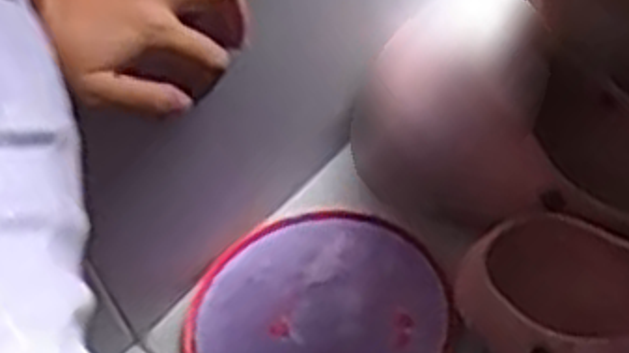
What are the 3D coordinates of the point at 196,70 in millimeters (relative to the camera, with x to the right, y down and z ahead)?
(-64, -58, 685)

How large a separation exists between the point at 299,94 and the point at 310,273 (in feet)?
0.449

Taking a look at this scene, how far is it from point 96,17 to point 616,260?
32.9 cm

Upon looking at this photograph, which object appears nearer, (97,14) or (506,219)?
(97,14)

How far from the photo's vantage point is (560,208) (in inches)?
29.82

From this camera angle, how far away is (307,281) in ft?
2.690

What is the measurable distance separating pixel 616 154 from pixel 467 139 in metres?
0.098

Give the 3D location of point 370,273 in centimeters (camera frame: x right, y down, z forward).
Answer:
(3.7, 6.4, 81.4)

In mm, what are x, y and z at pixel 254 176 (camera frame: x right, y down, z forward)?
(-42, 0, 888)

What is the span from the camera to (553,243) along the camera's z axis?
0.754m

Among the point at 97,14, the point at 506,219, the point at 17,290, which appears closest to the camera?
the point at 17,290

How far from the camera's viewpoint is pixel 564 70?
795 mm

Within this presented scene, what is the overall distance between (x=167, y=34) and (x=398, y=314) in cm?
23.9

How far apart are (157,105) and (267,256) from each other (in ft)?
0.638

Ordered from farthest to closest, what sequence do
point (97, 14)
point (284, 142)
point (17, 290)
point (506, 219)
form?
point (284, 142), point (506, 219), point (97, 14), point (17, 290)

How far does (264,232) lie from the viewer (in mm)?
848

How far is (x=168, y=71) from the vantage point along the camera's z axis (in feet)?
2.207

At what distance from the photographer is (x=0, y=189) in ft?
1.311

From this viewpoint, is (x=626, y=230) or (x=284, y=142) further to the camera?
(x=284, y=142)

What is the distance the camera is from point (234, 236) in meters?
0.890

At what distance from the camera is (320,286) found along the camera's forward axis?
2.673 feet

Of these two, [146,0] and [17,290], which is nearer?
[17,290]

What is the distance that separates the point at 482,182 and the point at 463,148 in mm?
27
